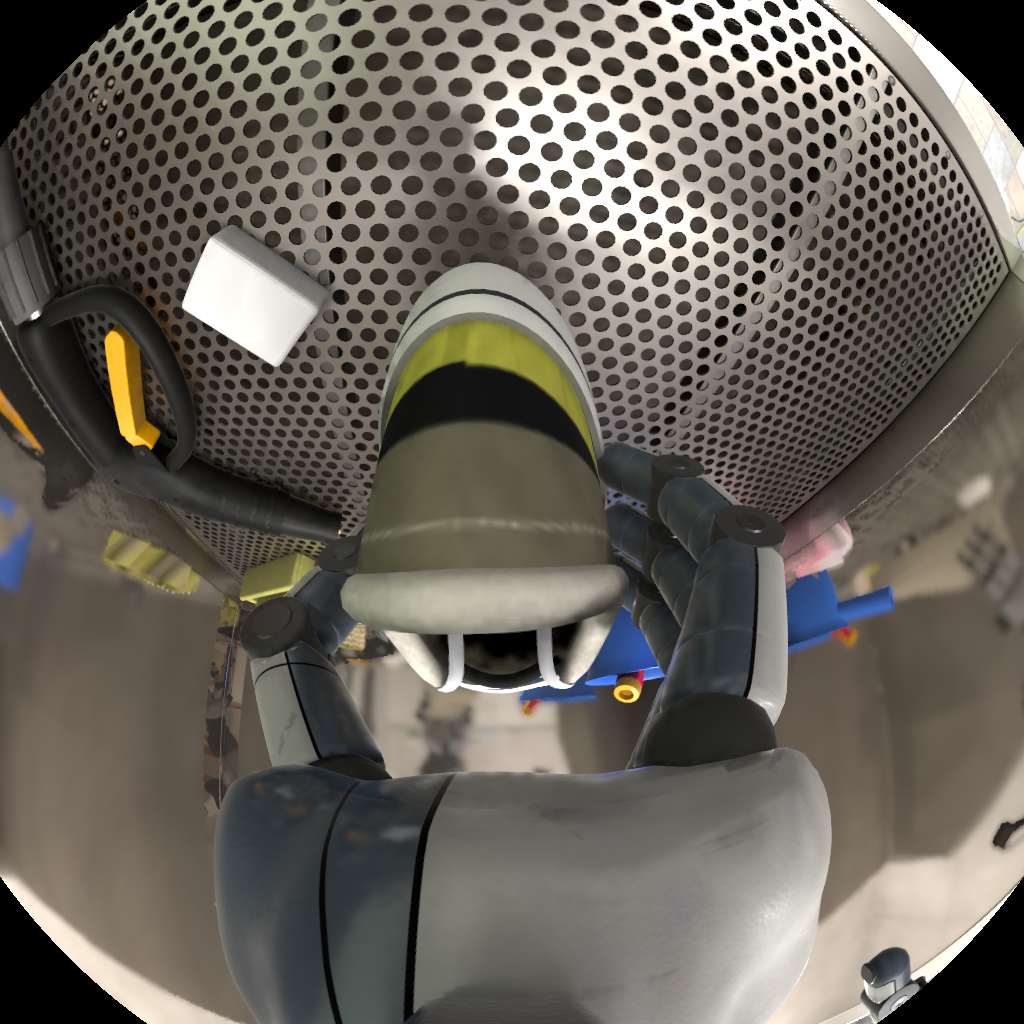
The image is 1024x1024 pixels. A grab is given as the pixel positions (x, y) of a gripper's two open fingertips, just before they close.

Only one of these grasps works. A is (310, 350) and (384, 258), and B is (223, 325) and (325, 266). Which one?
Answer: B

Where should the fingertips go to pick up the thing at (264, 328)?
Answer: [[190, 265], [326, 330]]

